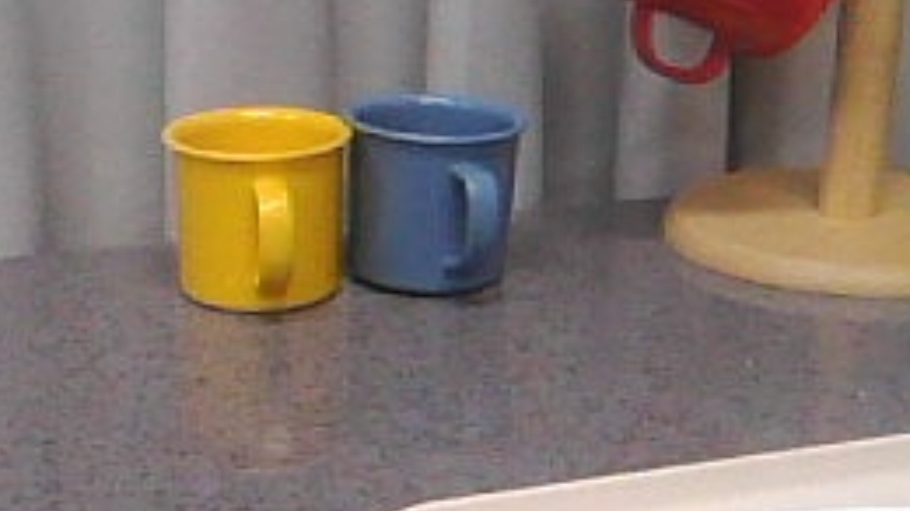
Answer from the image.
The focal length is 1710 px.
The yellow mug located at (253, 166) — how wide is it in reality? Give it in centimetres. About 6.5 cm across.
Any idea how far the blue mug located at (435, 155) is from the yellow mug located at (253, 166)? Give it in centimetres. Straight line: 7.5 cm.
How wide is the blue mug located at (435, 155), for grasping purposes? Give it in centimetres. It's about 6.8 cm across.
